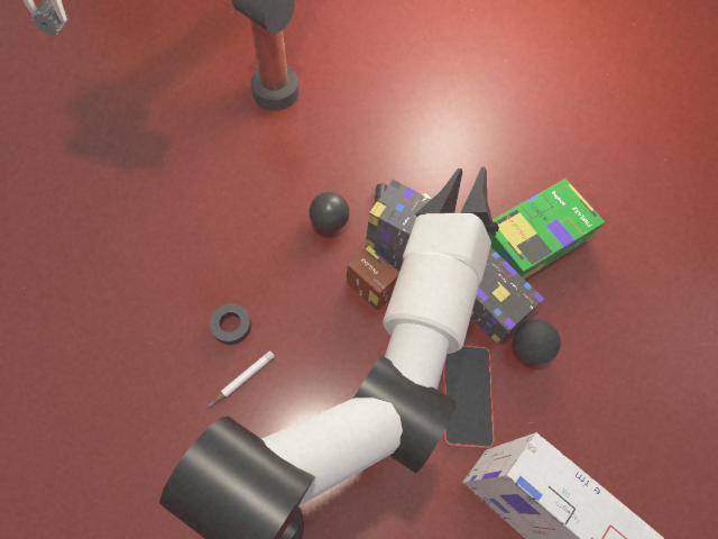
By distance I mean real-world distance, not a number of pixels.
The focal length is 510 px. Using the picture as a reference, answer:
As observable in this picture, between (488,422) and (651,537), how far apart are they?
0.26 metres

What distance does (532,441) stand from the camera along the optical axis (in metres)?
0.54

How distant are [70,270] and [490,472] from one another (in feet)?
2.27

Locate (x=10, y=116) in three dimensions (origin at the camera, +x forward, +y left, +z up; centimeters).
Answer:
(93.2, 63.5, 27.9)

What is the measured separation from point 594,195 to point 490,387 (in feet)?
1.35

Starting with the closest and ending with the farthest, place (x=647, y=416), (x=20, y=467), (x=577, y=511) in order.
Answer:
(x=577, y=511)
(x=20, y=467)
(x=647, y=416)

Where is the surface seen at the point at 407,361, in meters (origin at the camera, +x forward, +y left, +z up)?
(0.420, -0.040, -0.075)

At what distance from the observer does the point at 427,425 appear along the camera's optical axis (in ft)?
1.28

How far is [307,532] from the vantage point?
675mm

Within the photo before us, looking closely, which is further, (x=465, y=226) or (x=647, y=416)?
(x=647, y=416)

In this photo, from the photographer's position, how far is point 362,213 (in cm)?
88.0

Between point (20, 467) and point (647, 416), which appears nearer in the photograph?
point (20, 467)

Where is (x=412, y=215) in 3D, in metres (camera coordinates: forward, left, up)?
(0.720, -0.075, 0.077)

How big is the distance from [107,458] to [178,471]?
0.48 meters

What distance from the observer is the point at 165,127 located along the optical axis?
93.7 centimetres

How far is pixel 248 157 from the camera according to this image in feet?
3.01

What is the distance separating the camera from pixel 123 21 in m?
1.04

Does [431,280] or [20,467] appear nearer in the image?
[431,280]

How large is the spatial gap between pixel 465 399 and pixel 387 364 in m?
0.37

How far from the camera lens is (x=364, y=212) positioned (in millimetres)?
881

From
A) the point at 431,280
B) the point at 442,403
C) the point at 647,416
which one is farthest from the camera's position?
the point at 647,416

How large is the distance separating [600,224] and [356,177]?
0.41m

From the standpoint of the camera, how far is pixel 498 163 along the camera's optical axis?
0.94 m
